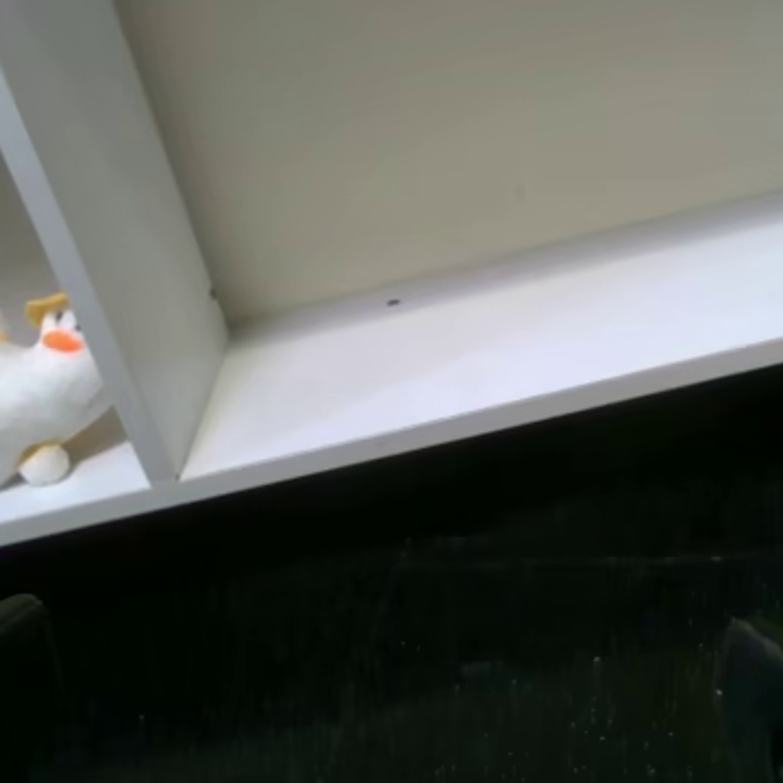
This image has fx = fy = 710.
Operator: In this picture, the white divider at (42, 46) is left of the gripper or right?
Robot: Pretty sure it's left.
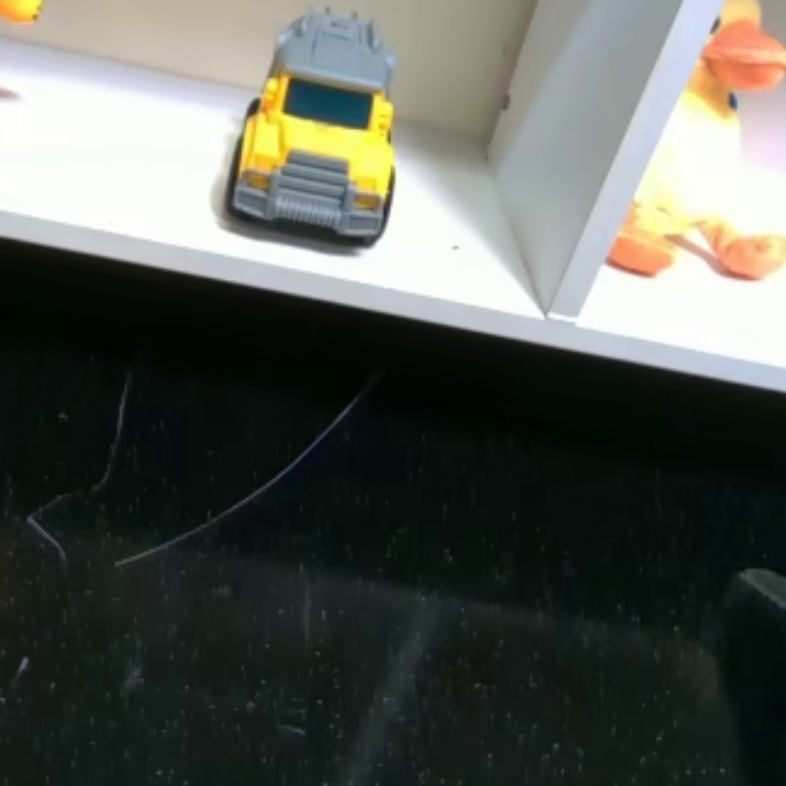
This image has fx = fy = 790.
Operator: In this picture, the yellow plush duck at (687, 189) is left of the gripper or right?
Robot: Pretty sure it's right.
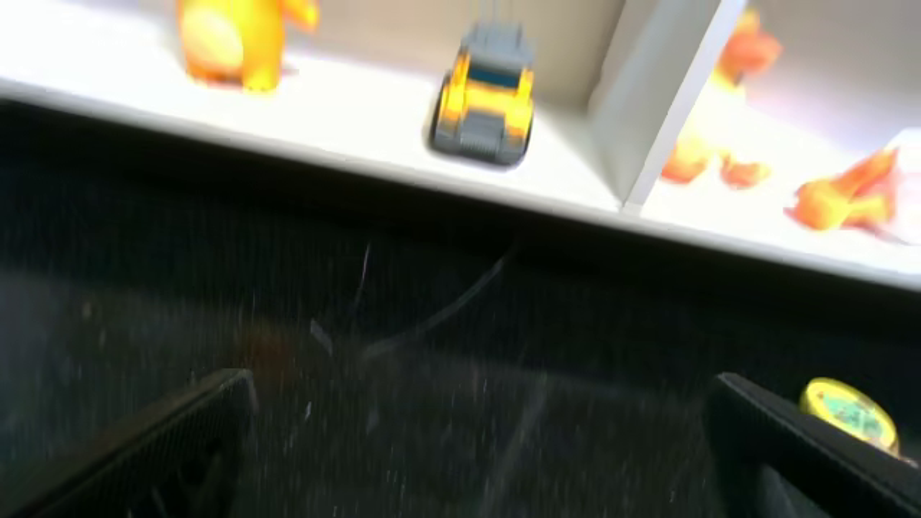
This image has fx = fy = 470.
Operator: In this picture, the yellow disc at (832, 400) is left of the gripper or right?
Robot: Pretty sure it's right.
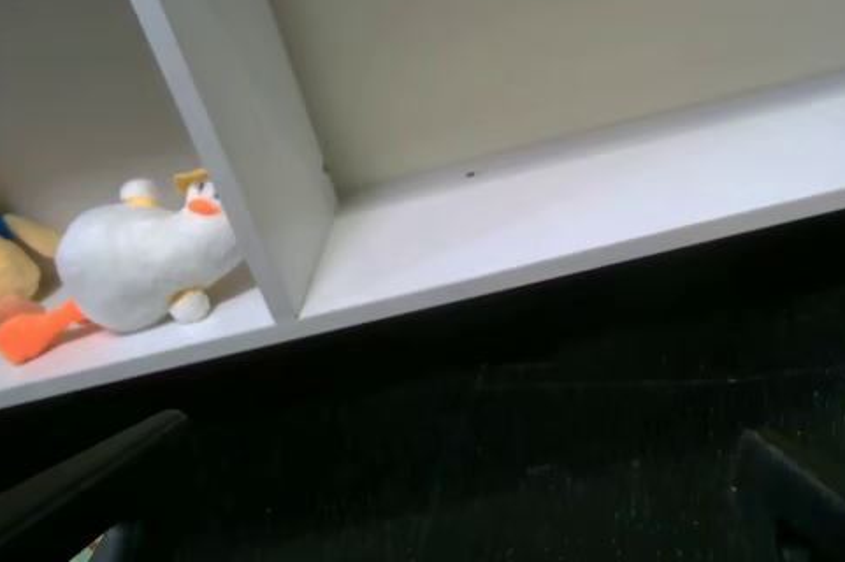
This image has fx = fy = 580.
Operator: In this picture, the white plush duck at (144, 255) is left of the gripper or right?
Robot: Pretty sure it's left.
